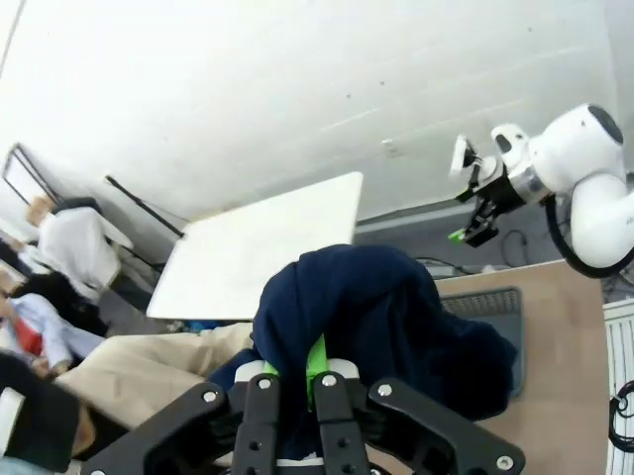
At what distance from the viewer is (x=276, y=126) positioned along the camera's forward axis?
6.091ft

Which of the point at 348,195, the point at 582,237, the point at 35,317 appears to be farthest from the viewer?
the point at 35,317

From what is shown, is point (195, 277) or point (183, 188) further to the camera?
point (183, 188)

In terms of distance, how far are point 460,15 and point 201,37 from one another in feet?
3.765

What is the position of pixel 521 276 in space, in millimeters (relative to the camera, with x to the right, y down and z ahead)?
(489, 86, 773)

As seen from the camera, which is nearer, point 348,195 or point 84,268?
point 348,195

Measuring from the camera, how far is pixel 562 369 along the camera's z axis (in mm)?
605

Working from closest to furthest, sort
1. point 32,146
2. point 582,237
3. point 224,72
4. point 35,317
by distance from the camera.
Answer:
point 582,237 < point 224,72 < point 35,317 < point 32,146

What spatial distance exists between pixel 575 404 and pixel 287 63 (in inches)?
64.36

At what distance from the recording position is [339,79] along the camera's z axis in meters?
1.536

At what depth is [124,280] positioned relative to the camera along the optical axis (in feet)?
10.042

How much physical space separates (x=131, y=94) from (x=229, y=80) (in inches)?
26.79

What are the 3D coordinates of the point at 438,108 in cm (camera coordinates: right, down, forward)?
(55.7, -61.8, 154.0)

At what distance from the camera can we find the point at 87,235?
8.386 ft

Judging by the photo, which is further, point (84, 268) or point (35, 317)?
point (84, 268)

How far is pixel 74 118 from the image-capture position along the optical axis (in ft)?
6.680

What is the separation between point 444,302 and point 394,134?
1199 millimetres

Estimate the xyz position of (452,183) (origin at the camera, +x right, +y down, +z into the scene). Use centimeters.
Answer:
(75.4, -32.5, 192.7)

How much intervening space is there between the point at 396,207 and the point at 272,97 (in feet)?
3.338

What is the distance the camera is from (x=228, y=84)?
1.669 metres

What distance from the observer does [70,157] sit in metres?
2.431

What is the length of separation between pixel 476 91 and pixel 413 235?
98.9cm

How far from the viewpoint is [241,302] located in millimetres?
1328
